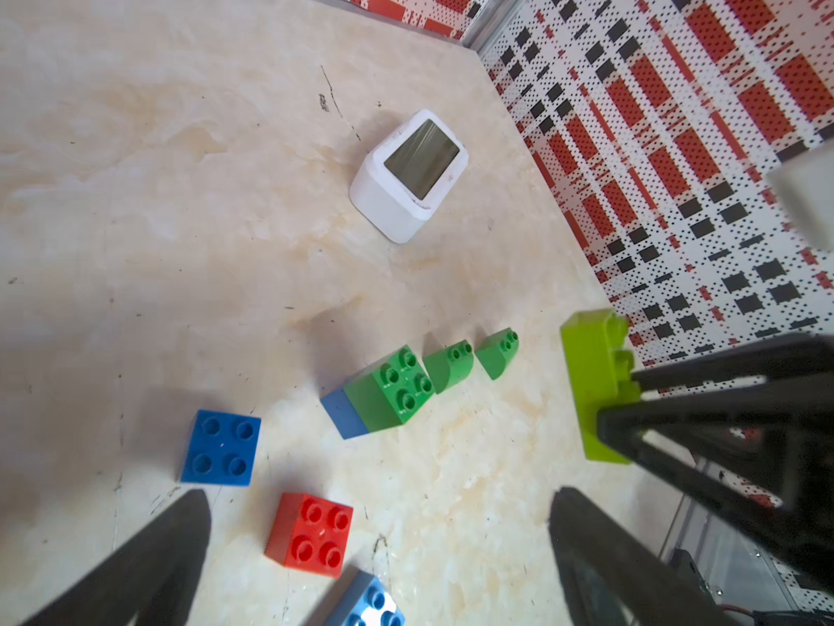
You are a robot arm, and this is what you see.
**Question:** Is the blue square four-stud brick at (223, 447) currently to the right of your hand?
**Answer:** no

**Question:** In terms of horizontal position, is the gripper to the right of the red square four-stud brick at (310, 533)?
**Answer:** yes

